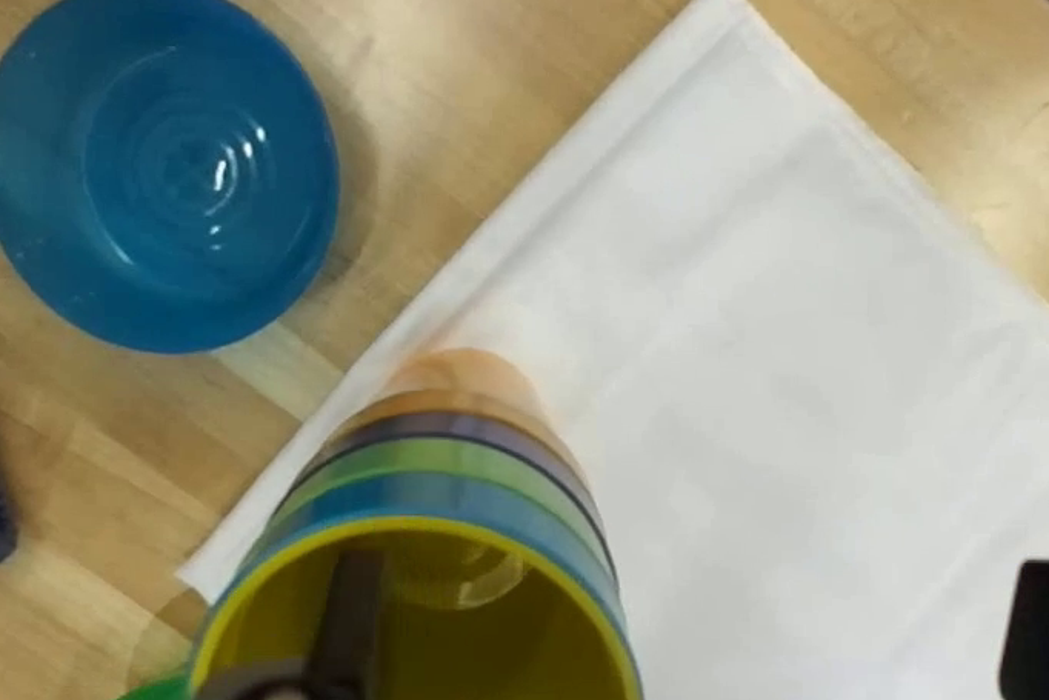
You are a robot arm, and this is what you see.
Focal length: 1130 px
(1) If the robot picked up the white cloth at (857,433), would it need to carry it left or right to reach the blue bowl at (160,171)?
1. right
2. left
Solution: 2. left
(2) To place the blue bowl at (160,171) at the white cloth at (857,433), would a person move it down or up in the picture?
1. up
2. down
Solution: 2. down
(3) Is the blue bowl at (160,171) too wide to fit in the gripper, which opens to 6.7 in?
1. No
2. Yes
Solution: 1. No
